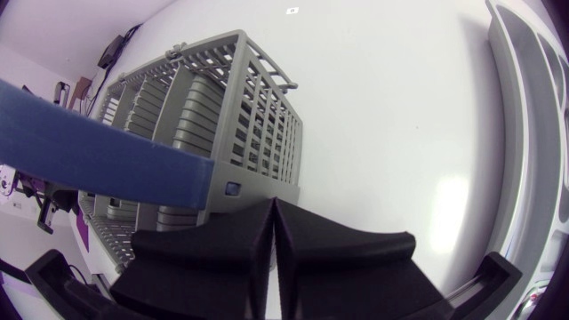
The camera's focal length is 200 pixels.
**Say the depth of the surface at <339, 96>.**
7.2 inches

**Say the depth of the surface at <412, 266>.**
1.4 inches

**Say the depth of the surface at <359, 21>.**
7.6 inches

